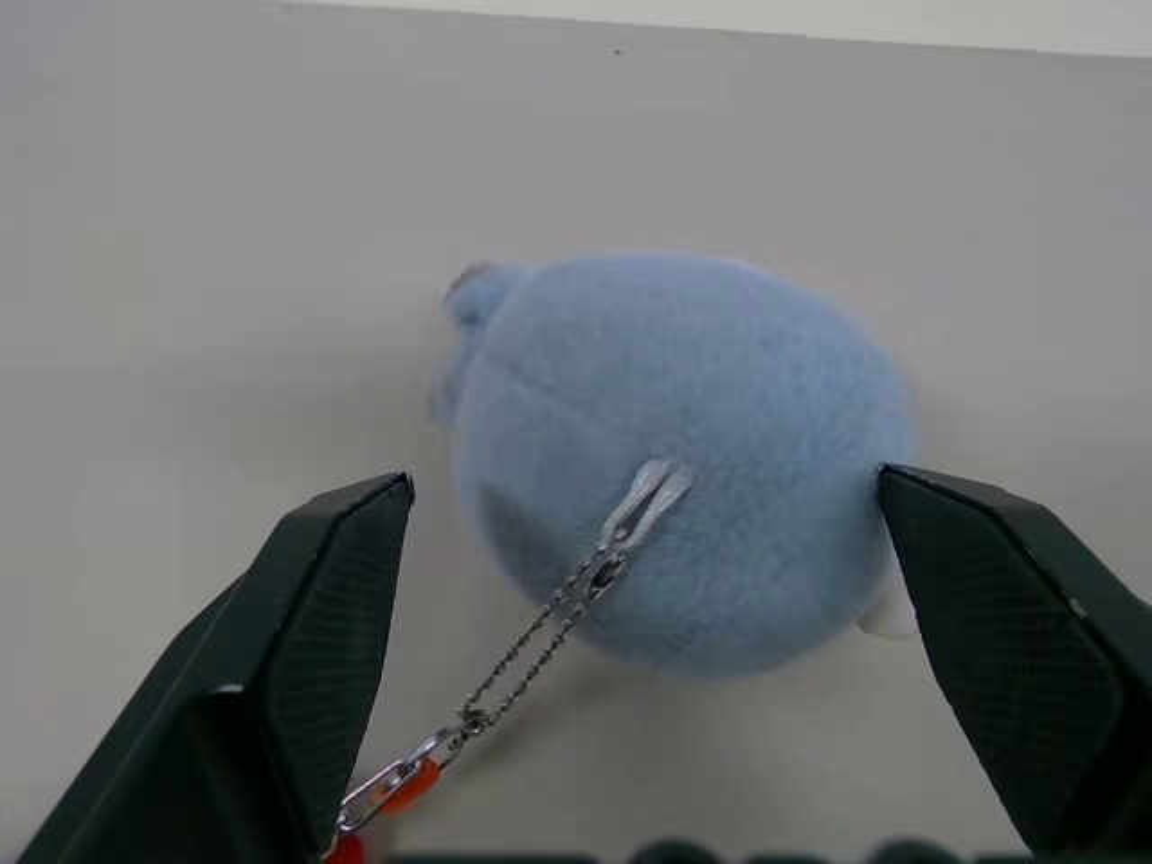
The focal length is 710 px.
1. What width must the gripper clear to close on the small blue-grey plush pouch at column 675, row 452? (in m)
about 0.064 meters
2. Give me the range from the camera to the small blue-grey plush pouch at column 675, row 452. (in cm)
about 9.7 centimeters
